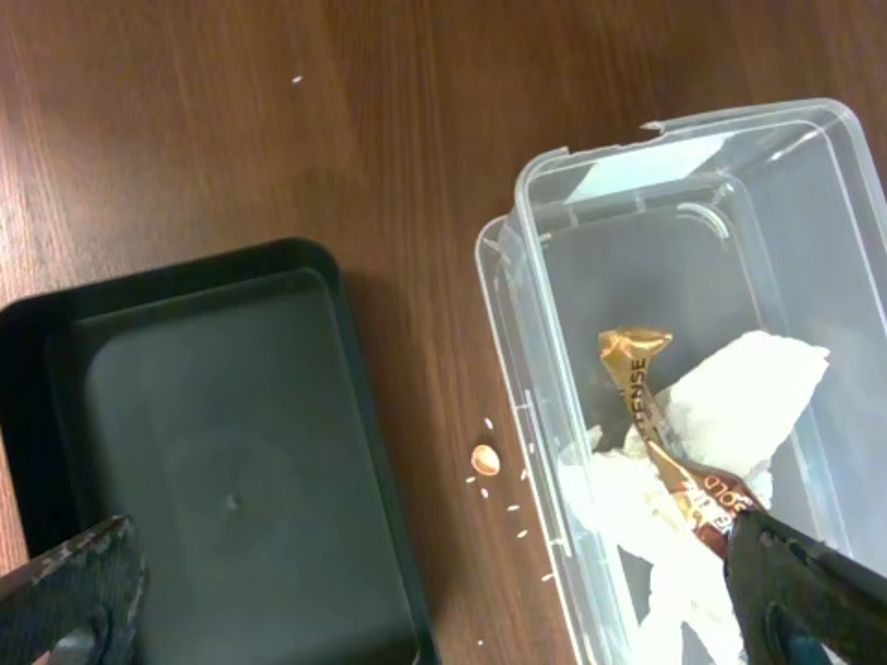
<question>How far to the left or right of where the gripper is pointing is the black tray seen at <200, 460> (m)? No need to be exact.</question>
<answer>left by 0.14 meters</answer>
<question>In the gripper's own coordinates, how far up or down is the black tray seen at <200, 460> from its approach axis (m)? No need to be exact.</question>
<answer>down by 0.15 meters</answer>
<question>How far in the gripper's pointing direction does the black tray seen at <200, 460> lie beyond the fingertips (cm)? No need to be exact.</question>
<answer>about 21 centimeters</answer>
